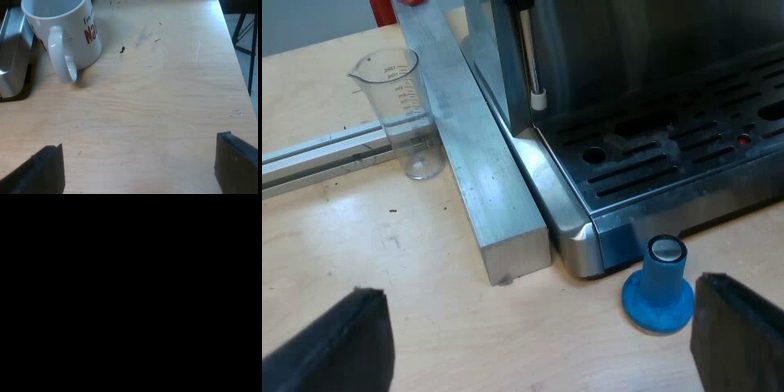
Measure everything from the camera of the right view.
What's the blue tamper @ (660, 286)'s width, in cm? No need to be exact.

5 centimetres

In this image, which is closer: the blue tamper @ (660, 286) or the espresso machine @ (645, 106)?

the blue tamper

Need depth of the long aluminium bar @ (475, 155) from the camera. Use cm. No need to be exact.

42 centimetres

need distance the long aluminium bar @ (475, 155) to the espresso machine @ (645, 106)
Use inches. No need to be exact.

6 inches

